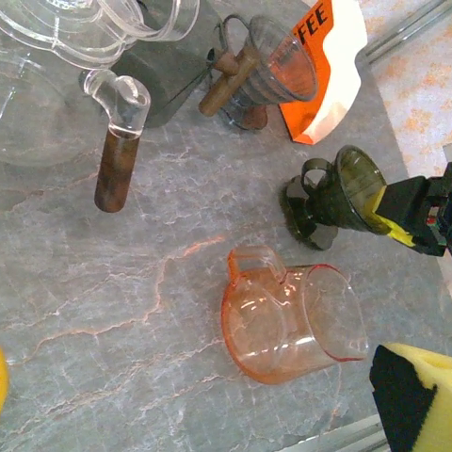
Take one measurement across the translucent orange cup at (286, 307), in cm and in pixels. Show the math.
Actual size ≈ 9.9 cm
Edges: (269, 248), (306, 373)
Apparent size = √((306 - 269)² + (373 - 248)²) = 130 px
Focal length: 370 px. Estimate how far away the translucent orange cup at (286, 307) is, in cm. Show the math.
Depth = focal length × actual size / apparent size = 370 × 9.9 / 130 = 28.2 cm
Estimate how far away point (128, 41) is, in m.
0.208
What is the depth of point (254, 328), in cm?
29.6
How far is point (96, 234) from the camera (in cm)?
28.5
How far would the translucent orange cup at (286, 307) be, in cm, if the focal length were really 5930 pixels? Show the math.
Depth = focal length × actual size / apparent size = 5930 × 9.9 / 130 = 451.6 cm
